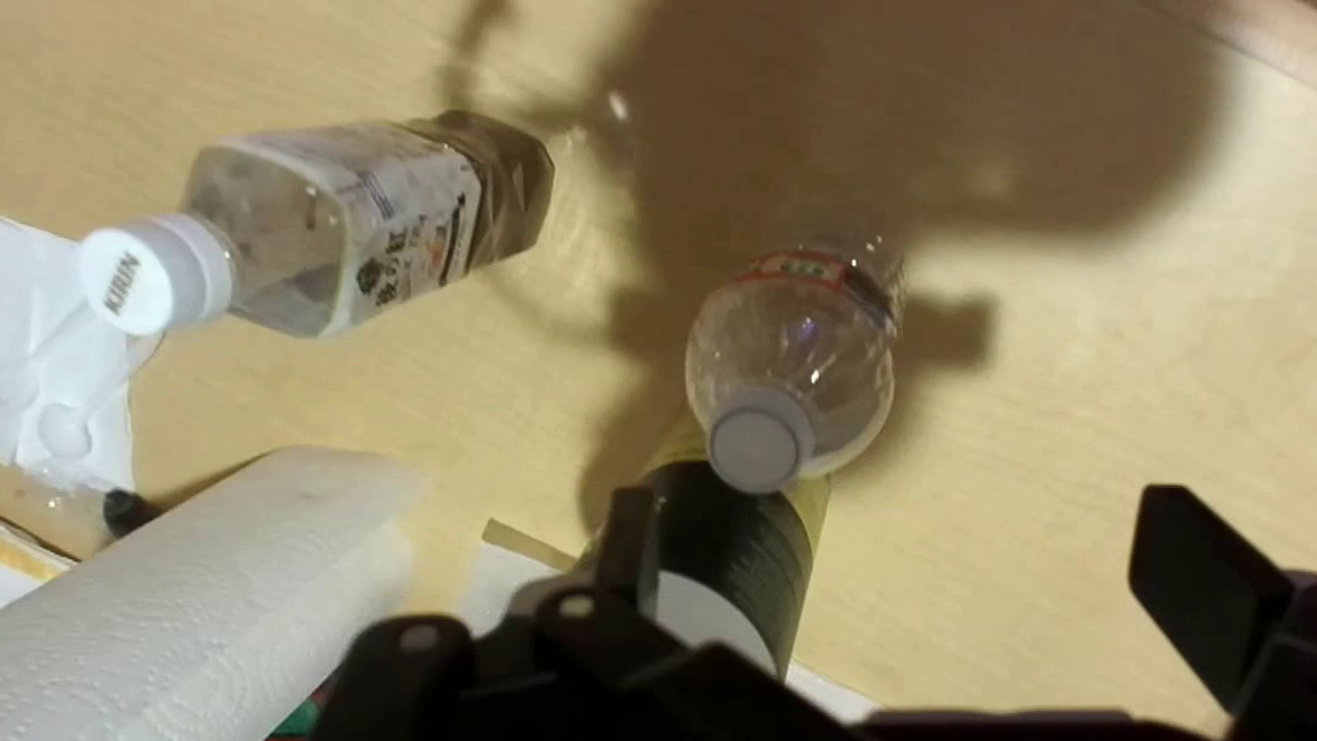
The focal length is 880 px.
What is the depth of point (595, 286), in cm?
44.1
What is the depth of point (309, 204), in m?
0.269
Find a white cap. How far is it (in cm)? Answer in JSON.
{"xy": [154, 269], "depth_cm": 23.1}
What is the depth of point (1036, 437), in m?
0.425
